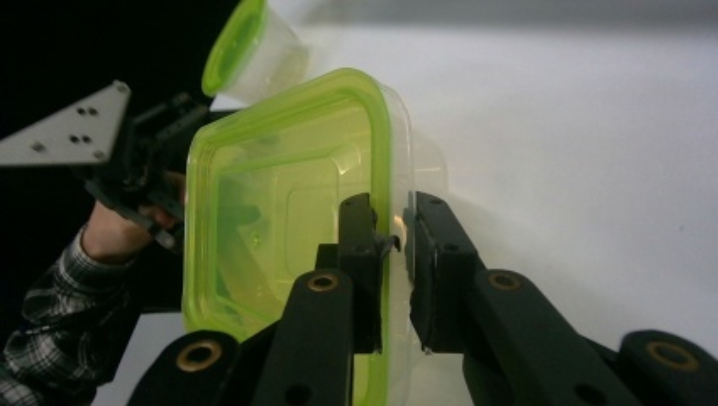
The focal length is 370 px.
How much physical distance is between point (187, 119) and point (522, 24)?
0.866 feet

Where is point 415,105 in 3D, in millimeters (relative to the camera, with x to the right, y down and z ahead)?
(35, -59, 223)

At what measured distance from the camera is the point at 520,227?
0.505 feet

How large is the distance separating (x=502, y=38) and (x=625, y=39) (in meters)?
0.059

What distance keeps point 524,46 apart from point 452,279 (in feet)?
0.499

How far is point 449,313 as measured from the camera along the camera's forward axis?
0.259 feet

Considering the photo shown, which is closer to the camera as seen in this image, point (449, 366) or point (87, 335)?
point (449, 366)

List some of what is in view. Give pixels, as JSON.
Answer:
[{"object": "square box", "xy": [280, 210]}]

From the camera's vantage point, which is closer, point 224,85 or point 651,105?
point 651,105

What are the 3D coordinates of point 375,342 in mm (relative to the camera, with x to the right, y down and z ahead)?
(4, 31, 81)

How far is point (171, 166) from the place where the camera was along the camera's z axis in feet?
1.048

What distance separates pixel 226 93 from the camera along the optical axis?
0.322m

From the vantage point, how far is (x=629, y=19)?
148 millimetres

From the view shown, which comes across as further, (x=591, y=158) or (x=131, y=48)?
(x=131, y=48)

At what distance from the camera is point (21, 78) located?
847 millimetres

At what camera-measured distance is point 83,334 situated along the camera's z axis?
1.323ft

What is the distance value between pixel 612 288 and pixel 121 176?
0.312 metres

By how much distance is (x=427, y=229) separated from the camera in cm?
9.0
